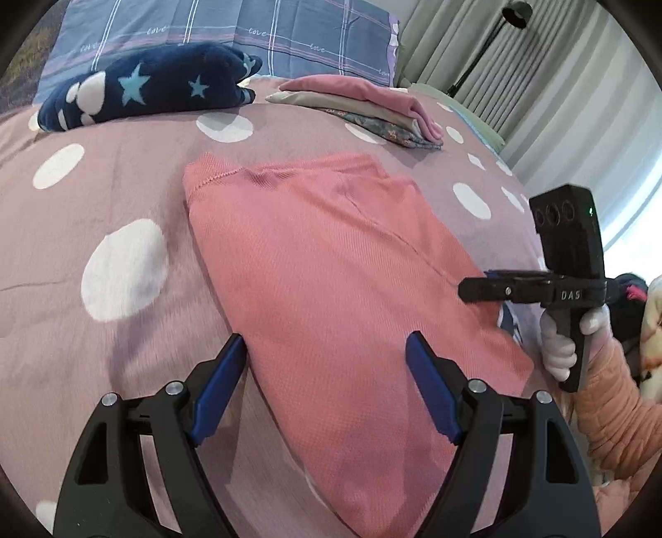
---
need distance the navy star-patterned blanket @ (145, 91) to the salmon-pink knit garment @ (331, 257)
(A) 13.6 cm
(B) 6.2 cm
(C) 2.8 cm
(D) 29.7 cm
D
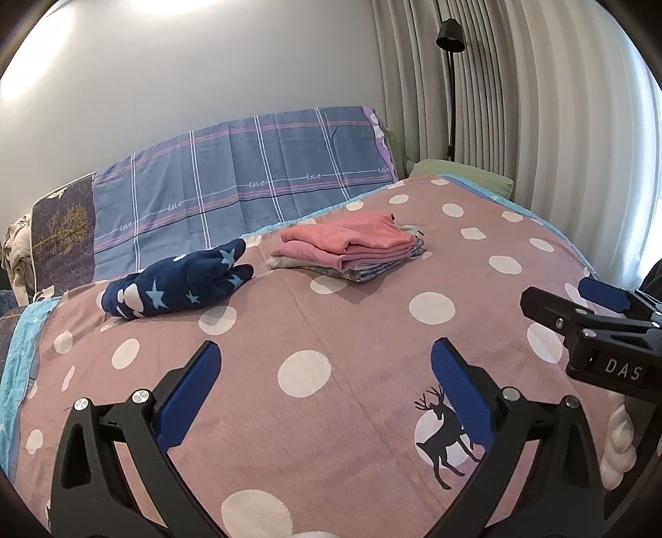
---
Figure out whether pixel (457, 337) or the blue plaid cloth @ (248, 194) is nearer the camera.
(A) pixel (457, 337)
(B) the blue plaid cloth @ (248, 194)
A
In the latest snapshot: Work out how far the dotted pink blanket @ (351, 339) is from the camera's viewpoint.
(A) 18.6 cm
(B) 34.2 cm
B
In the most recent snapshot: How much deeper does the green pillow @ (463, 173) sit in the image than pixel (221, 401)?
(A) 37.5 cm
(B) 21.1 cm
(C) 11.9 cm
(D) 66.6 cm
D
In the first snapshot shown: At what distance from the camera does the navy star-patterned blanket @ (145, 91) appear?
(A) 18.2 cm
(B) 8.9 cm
A
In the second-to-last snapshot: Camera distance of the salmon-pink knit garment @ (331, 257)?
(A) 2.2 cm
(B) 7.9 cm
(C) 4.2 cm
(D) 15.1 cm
D
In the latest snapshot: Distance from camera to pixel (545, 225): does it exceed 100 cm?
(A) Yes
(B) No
B
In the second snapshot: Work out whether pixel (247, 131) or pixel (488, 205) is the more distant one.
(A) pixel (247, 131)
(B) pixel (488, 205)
A
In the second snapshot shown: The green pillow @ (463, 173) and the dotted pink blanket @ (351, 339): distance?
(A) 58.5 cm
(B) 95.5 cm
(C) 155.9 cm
B
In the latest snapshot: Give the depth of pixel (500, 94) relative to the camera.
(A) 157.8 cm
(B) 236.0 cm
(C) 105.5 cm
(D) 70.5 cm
D
